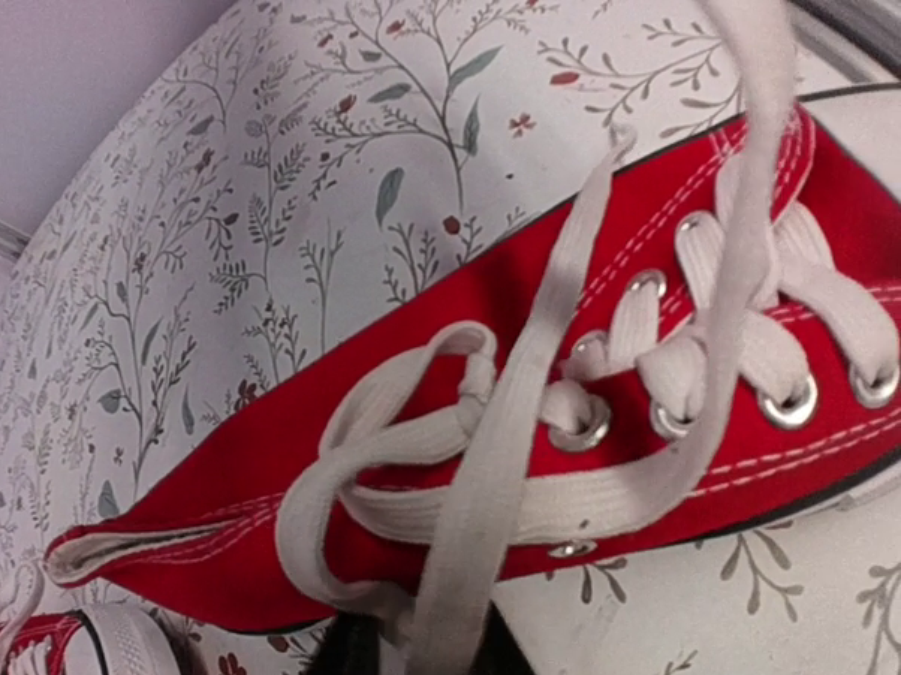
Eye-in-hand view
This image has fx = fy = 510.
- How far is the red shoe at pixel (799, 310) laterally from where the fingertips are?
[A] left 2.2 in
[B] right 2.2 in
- B
